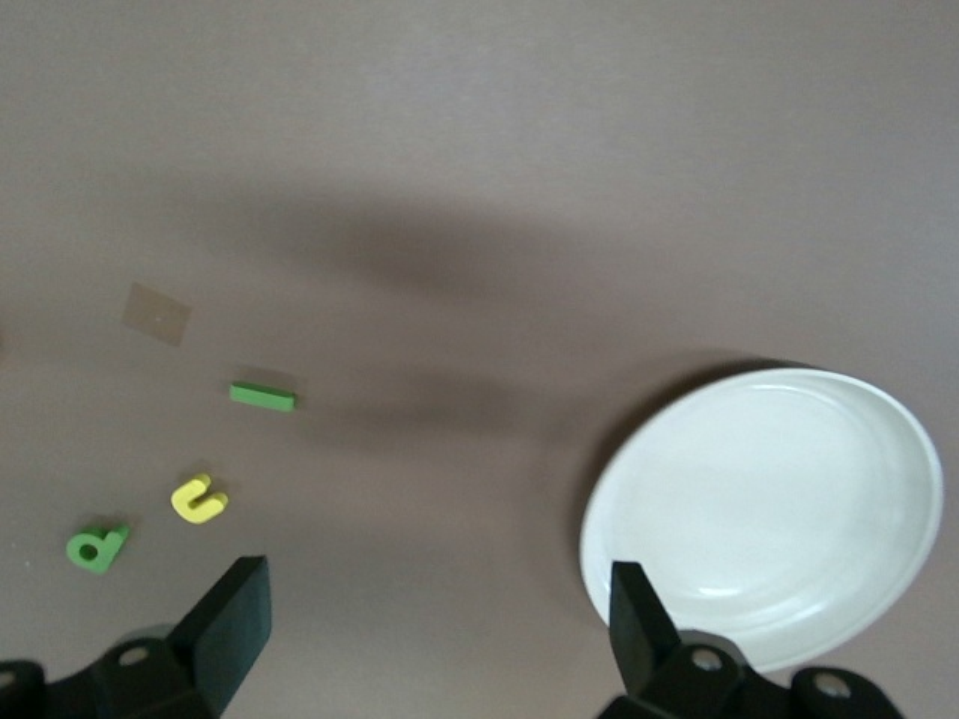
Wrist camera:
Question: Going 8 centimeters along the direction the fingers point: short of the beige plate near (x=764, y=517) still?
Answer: Yep

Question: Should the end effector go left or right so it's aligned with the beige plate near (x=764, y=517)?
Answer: Pretty sure it's right.

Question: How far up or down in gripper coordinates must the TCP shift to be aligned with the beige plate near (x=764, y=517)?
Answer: It's 5.1 centimeters down.

